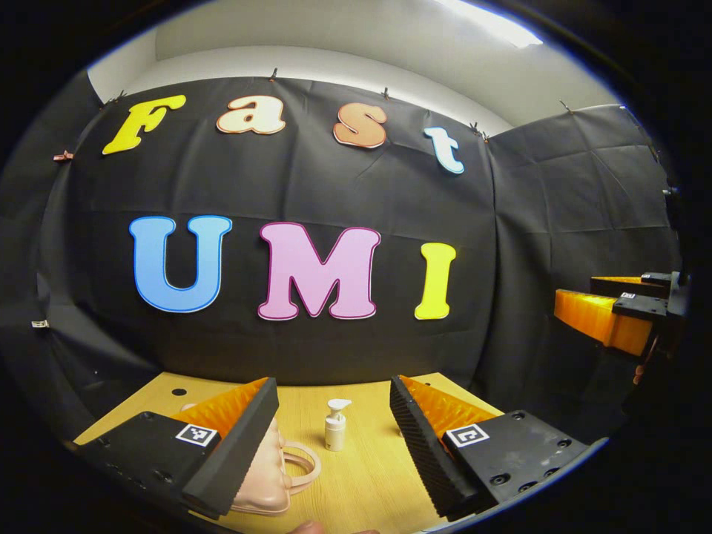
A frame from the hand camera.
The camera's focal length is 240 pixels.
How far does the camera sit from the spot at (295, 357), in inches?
27.1 inches

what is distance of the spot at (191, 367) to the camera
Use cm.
59.7 centimeters

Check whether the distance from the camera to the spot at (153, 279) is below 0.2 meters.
no

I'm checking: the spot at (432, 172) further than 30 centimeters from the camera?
yes

